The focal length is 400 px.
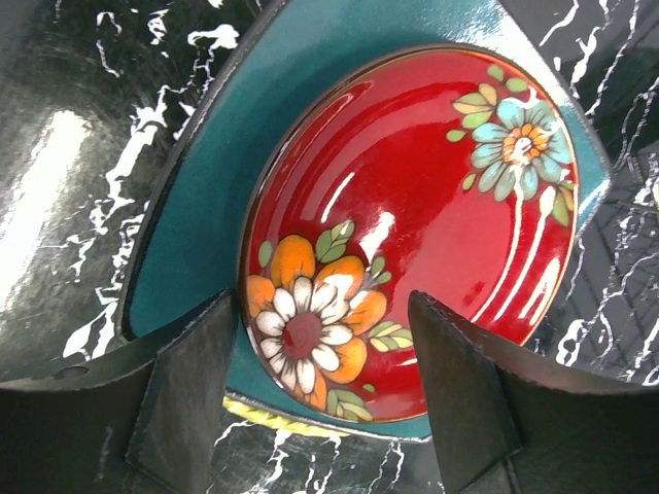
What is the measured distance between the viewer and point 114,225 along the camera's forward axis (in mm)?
168

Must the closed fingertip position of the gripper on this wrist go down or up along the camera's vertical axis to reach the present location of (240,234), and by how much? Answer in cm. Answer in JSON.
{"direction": "up", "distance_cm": 2.5}

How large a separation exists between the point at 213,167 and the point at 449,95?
0.287 feet

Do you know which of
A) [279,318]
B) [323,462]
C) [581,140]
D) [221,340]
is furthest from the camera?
[323,462]

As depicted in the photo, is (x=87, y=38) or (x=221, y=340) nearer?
(x=221, y=340)

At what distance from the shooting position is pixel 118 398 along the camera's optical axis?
0.210 feet

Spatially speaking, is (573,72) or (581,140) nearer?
(581,140)

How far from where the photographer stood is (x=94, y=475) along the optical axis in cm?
6.2

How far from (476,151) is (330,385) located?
11.3 cm

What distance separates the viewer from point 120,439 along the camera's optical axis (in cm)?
6.5

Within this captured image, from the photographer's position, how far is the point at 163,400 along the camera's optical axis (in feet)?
0.27

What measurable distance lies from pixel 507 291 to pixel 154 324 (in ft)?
0.50

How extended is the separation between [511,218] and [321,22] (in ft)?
0.37

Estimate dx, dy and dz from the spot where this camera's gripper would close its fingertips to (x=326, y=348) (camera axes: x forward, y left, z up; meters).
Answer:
(0.014, 0.000, -0.020)

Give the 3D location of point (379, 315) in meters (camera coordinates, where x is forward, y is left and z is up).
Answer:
(0.171, -0.021, -0.028)

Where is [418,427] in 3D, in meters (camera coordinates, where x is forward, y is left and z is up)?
(0.198, -0.043, -0.088)

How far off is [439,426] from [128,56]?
0.17 metres

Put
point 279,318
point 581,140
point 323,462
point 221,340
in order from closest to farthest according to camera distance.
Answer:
point 221,340
point 279,318
point 581,140
point 323,462

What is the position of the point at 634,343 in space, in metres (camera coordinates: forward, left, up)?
(0.336, -0.257, -0.078)

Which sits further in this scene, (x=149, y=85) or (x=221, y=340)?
(x=149, y=85)

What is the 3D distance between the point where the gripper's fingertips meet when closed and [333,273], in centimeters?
1.3

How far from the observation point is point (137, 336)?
0.434 ft

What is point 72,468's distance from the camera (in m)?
0.06

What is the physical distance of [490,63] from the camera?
142mm

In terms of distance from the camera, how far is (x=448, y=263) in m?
0.18

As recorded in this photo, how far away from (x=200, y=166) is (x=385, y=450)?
215mm

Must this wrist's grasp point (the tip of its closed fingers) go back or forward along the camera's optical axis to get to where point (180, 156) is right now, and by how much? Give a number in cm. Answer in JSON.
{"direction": "back", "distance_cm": 2.3}
